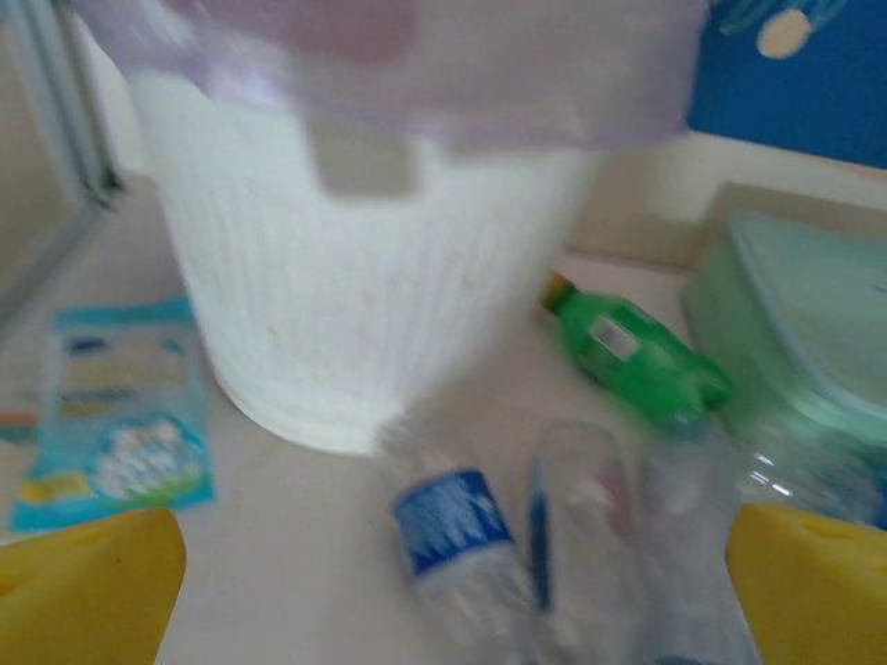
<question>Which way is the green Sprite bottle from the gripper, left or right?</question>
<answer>Right</answer>
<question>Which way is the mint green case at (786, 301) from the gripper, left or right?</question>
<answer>Right</answer>
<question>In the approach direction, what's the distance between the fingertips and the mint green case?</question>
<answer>Roughly 29.6 cm</answer>
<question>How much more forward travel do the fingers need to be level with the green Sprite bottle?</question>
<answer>Roughly 27.7 cm</answer>
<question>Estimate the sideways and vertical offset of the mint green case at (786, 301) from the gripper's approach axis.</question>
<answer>24.5 cm right, 7.8 cm down</answer>
